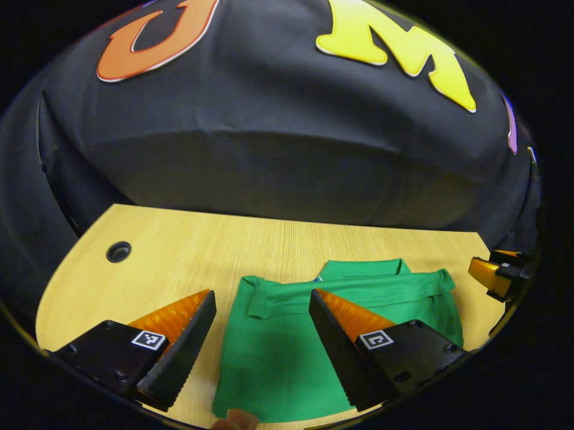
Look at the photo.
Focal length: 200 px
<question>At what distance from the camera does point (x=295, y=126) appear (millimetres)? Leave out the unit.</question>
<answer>230</answer>
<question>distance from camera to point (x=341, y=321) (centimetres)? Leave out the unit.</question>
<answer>9.6</answer>
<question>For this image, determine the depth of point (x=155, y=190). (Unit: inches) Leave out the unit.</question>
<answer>11.2</answer>
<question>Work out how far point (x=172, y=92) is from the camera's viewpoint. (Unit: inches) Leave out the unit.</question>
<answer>7.0</answer>
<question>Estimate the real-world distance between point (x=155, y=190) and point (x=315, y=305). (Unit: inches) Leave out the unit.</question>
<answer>13.0</answer>
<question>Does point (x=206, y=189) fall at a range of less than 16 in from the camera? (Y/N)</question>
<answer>Y.</answer>
